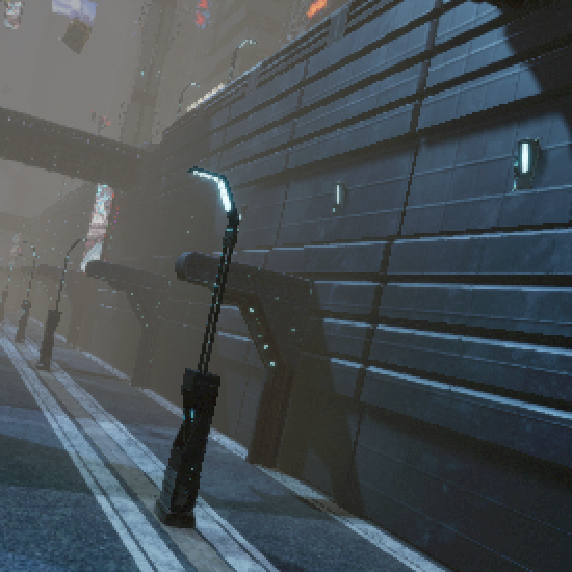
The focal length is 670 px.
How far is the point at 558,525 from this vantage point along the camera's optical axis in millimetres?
10333

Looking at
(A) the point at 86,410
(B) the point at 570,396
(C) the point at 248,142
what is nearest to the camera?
(B) the point at 570,396

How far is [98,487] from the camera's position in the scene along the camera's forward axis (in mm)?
11463

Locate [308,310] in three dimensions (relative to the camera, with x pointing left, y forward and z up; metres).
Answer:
(-0.48, 17.65, -0.68)

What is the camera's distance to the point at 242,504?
12.8 m

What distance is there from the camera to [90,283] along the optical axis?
43858mm

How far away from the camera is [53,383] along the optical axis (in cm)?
2288

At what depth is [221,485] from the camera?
13.9m

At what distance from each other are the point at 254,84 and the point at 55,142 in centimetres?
1500

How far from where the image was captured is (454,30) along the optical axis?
1492 cm

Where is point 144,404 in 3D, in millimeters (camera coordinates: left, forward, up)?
(5143, 23147, -4262)

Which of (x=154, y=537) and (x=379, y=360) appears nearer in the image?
(x=154, y=537)

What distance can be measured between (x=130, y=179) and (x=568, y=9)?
28.9 m

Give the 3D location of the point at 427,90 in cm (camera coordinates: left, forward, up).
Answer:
(-293, 1532, 421)

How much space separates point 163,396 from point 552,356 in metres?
18.6

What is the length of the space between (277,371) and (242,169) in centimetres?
912

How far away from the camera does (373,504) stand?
45.8 ft

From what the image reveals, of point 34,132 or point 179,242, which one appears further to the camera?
point 34,132

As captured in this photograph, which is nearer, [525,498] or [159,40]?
[525,498]

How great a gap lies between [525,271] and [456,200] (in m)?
2.71

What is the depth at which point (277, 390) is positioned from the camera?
57.1 ft

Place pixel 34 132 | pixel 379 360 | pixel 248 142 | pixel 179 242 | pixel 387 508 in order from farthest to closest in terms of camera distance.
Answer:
pixel 34 132 → pixel 179 242 → pixel 248 142 → pixel 379 360 → pixel 387 508

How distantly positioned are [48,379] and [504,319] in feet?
57.3
